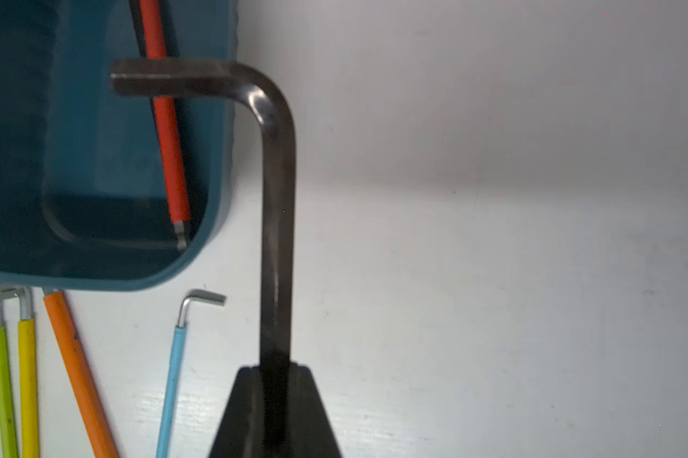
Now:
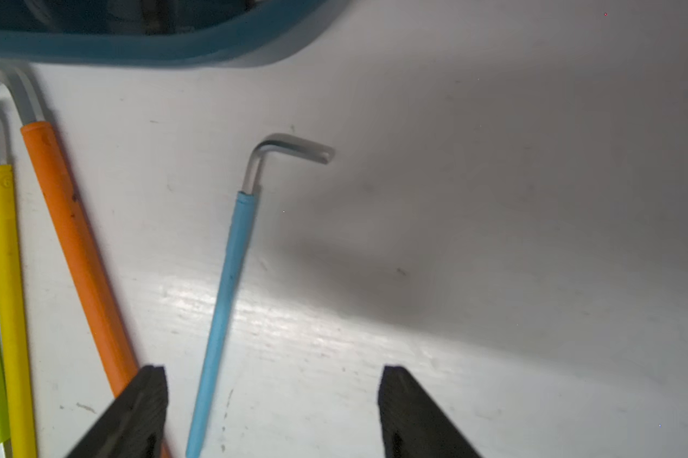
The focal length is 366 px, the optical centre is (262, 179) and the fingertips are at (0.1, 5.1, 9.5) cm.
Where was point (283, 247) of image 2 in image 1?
[204, 358]
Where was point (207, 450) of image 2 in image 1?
out of view
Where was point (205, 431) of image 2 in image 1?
out of view
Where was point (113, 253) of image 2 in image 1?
[100, 372]
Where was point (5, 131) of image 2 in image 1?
[30, 298]
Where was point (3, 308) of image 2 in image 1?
[24, 419]
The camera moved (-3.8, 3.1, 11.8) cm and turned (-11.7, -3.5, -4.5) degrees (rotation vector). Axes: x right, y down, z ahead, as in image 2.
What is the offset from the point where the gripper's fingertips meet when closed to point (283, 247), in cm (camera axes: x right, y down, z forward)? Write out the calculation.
Match in image 1: (204, 358)
Lens distortion: small
Without the rotation = (204, 358) rotated by (11.7, 3.5, 4.5) degrees = (220, 268)
Parallax in x = 220 - 283 = -63 px
Pixels from centre = 220 - 262 = -42 px
Depth = (focal length · move right - pixels from centre · move ahead) / parallax = (366 · (-3.8) - (-42) · 11.8) / (-63) = (-1390.8 - (-495.6)) / (-63) = -895.2 / (-63) = 14.2 cm
Right of the camera = (x - centre x) · depth / focal length = (283 - 262) · 14.2 / 366 = 0.8 cm
Down from the camera = (y - centre y) · depth / focal length = (247 - 179) · 14.2 / 366 = 2.6 cm
Offset = (right, down, depth) - fingertips = (0.8, 2.6, 14.2) - (0.1, 5.1, 9.5) = (0.7, -2.5, 4.7) cm
Would the fingertips close on that exact spot? no
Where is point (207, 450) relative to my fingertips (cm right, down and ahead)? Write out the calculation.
Match in image 1: out of view, so can't triangulate
Depth by eye ≈ 15.8 cm
Right of the camera ≈ -2.4 cm
Down from the camera ≈ 11.0 cm
Offset = (right, down, depth) - fingertips = (-2.4, 11.0, 15.8) - (0.1, 5.1, 9.5) = (-2.5, 5.9, 6.3) cm
Would the fingertips close on that exact spot? no
